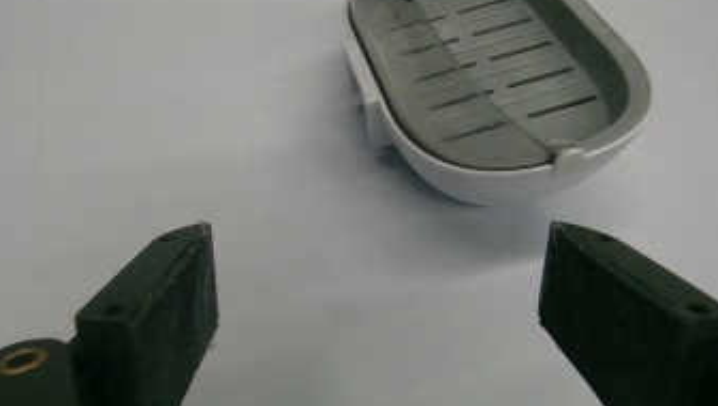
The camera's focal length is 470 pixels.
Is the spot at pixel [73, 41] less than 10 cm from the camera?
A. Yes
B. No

B.

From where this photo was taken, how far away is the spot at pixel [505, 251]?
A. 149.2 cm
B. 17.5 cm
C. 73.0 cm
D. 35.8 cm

B.

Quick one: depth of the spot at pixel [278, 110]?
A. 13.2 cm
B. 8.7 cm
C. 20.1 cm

C.

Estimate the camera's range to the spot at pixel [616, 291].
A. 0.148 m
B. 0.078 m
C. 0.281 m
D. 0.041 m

B.

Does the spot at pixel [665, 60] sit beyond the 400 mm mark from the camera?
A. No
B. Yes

A.

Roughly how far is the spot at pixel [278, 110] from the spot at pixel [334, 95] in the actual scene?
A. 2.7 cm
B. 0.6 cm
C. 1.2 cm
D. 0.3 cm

A.

